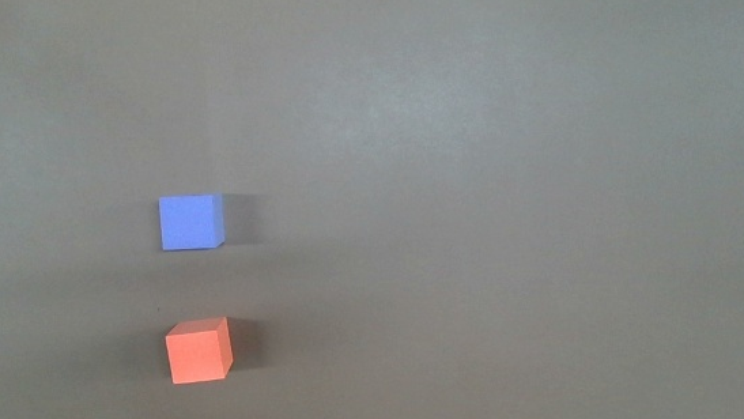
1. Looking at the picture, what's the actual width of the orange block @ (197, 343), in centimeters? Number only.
7.3
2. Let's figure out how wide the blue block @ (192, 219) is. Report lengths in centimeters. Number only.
7.0
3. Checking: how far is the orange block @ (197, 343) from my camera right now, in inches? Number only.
24.4
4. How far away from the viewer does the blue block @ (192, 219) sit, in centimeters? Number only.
59.3
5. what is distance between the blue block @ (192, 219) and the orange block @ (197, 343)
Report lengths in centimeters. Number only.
14.7
